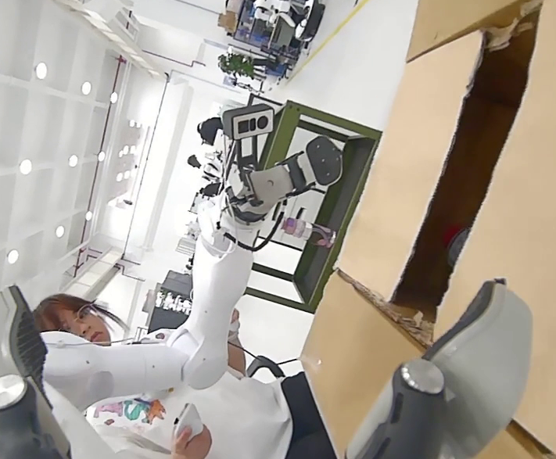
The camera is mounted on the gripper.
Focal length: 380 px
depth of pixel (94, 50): 254.1 inches
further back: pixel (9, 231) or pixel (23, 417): Pixel (9, 231)
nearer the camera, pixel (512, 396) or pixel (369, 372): Pixel (512, 396)
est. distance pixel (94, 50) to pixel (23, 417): 308.9 inches
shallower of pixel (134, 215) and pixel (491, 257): Pixel (491, 257)
